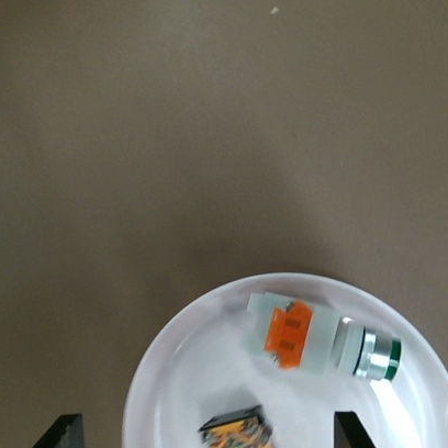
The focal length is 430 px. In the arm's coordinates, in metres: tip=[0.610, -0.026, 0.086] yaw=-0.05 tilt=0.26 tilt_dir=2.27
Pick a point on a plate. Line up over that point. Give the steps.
Plate: at (196, 373)
Where the gripper would land: (243, 378)
Error right in the picture ~ -0.028 m
Error up in the picture ~ 0.002 m
Picture right, in the arm's axes = (cos(yaw), sin(yaw)) = (cos(-0.05), sin(-0.05)) = (0.999, -0.050)
Picture up, in the arm's axes = (-sin(yaw), cos(yaw)) = (0.050, 0.999)
Move = error right * picture right + error up * picture up = -0.028 * (0.999, -0.050) + 0.002 * (0.050, 0.999) = (-0.028, 0.003) m
Goal = tip + move = (0.610, -0.026) + (-0.028, 0.003) = (0.582, -0.023) m
Distance to move = sqrt((-0.028)**2 + 0.003**2) = 0.028 m
Lined up before the move (within 0.02 m)? 0.028 >= 0.02, so no
